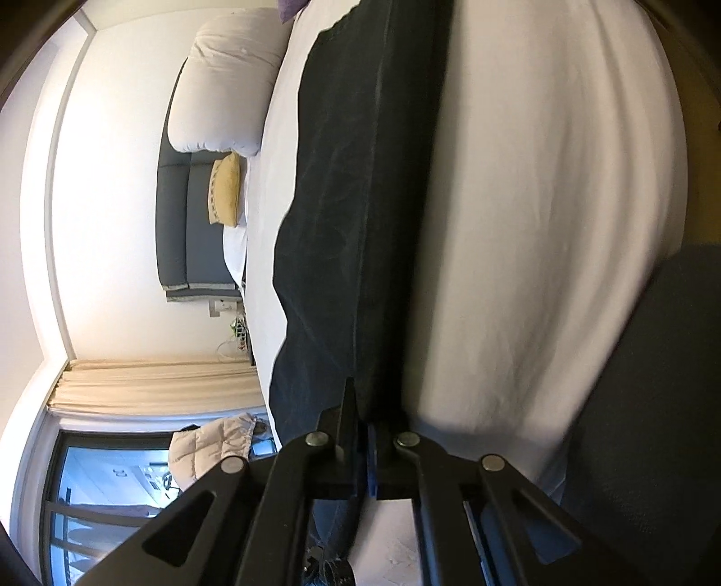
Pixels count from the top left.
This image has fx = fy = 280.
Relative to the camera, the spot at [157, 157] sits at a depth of 140.4 centimeters.
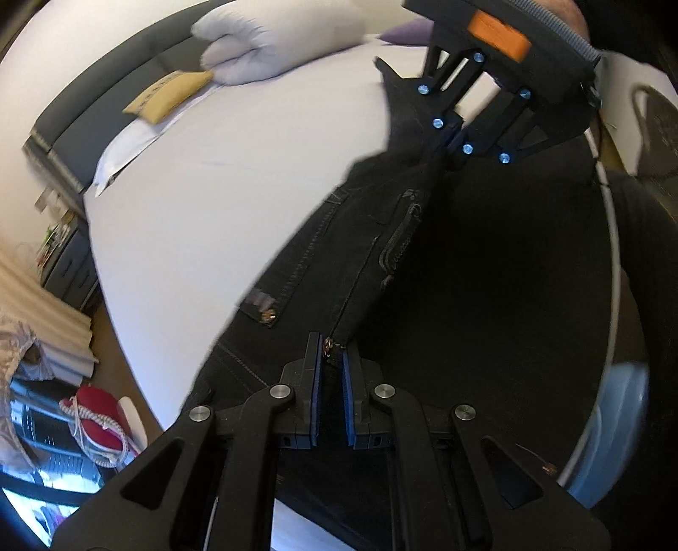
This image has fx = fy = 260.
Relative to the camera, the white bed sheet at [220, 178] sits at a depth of 44.0 centimeters.
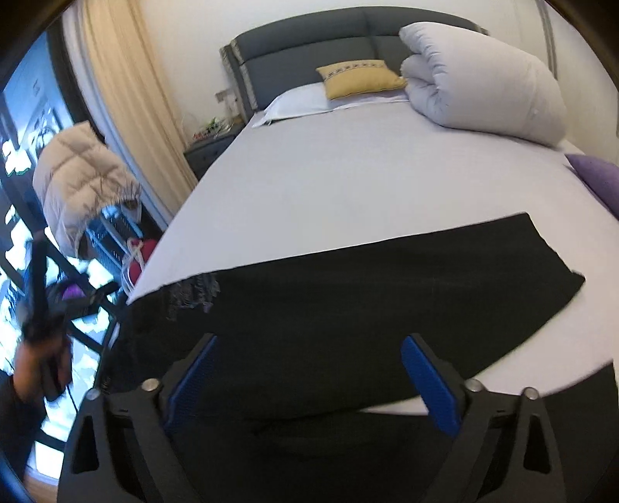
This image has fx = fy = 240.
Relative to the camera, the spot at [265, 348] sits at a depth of 29.7 centimeters.
